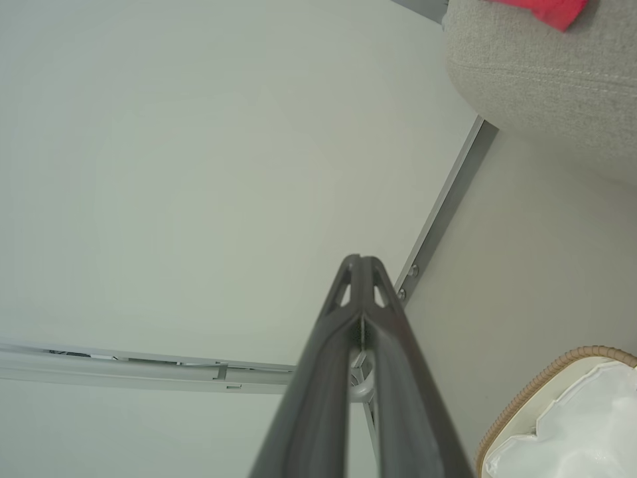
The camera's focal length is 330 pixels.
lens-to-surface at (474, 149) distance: 70 cm
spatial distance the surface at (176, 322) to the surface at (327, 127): 62 cm
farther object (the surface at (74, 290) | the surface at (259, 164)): the surface at (74, 290)
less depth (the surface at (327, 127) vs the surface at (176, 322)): the surface at (327, 127)
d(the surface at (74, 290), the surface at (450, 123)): 92 cm
